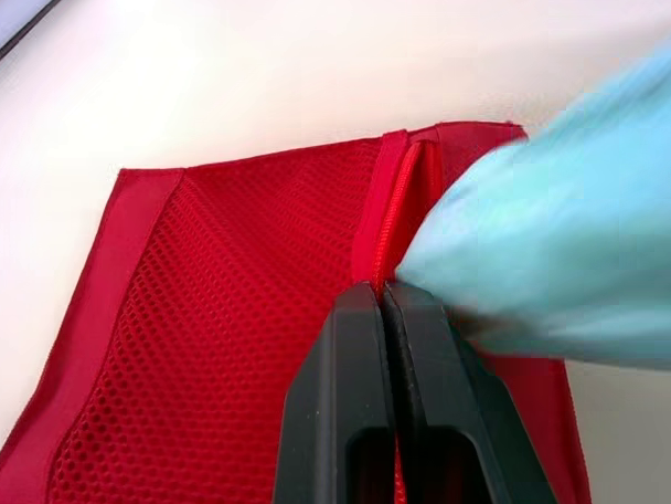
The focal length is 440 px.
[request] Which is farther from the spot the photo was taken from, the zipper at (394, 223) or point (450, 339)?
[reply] zipper at (394, 223)
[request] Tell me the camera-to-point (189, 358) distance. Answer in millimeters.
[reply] 130
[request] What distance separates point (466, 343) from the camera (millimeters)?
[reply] 68
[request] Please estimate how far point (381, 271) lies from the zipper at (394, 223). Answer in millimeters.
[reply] 15
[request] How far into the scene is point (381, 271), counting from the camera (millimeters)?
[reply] 95
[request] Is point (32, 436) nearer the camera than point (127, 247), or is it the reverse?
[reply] point (32, 436)
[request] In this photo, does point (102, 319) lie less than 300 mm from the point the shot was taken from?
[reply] Yes.
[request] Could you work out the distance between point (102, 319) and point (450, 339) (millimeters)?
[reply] 131
